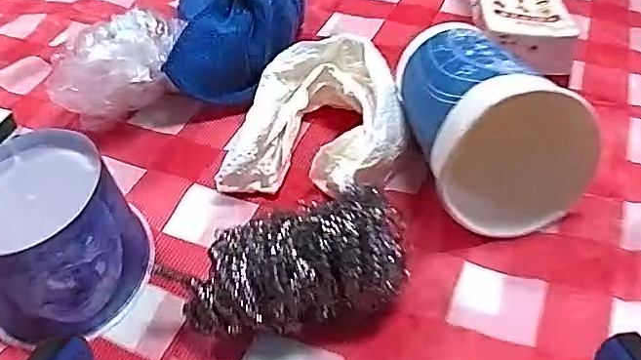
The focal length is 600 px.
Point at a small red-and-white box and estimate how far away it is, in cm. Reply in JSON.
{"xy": [521, 4], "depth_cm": 32.0}
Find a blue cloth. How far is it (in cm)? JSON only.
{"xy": [238, 38], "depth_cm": 30.0}
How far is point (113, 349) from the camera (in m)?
0.21
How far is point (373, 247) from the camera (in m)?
0.20
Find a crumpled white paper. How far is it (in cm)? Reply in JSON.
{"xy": [375, 105], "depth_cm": 26.5}
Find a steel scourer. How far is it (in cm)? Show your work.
Pixel: (301, 262)
Opposite edges: (186, 306), (405, 240)
Size in the image = √((405 - 186)² + (306 - 240)²) = 229 px
Real size ≈ 7.9 cm
Depth = focal length × real size / size in the image = 600 × 7.9 / 229 = 20.7 cm
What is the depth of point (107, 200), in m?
0.21
